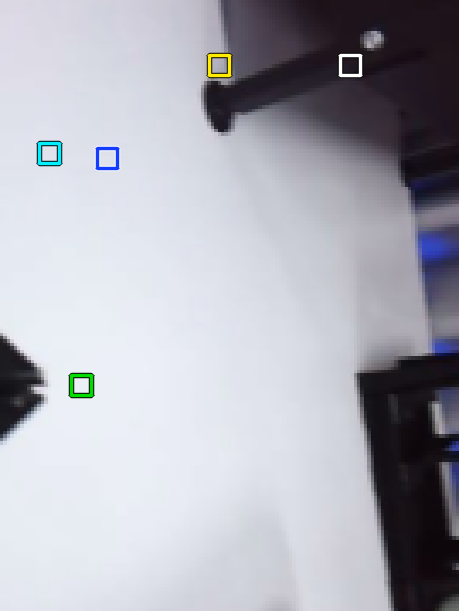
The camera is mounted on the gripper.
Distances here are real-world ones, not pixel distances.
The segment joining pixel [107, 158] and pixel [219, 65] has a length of 14.1 cm.
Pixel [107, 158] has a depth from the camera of 34.0 cm.
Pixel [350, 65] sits 38.8 cm from the camera.
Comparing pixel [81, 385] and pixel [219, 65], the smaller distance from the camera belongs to pixel [81, 385].
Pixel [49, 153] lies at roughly 30.6 cm from the camera.
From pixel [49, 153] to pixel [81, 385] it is 9.6 cm.
